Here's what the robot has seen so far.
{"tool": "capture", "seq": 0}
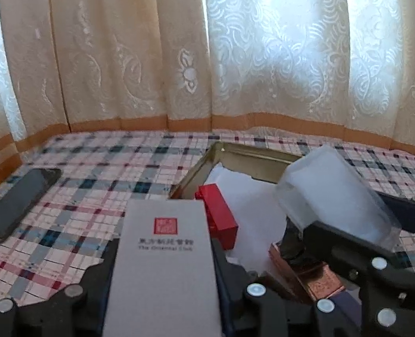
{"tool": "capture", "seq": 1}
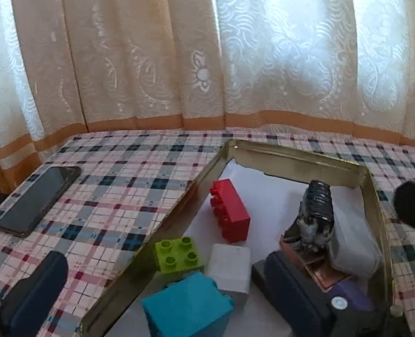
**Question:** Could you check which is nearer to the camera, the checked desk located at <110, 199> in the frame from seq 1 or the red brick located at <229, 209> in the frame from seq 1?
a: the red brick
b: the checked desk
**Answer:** a: the red brick

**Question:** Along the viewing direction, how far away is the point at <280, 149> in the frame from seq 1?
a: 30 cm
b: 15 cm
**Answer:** a: 30 cm

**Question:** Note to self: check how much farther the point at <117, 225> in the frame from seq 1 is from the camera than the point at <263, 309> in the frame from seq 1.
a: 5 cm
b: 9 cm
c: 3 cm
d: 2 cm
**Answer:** b: 9 cm

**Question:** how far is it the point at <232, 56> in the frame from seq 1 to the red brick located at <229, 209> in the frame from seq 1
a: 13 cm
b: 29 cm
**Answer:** b: 29 cm

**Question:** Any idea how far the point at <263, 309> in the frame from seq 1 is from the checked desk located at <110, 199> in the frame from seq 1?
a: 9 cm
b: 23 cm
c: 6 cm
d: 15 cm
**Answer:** b: 23 cm

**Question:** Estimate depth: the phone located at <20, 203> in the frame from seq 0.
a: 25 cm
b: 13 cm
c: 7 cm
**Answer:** a: 25 cm

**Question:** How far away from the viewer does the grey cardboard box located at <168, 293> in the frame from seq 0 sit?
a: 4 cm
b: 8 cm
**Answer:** b: 8 cm

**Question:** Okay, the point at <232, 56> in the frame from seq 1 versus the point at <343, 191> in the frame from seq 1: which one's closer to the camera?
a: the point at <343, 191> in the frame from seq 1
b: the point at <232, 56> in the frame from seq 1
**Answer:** a: the point at <343, 191> in the frame from seq 1

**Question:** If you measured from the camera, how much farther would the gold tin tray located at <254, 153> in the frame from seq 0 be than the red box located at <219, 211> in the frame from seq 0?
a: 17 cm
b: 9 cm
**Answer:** b: 9 cm

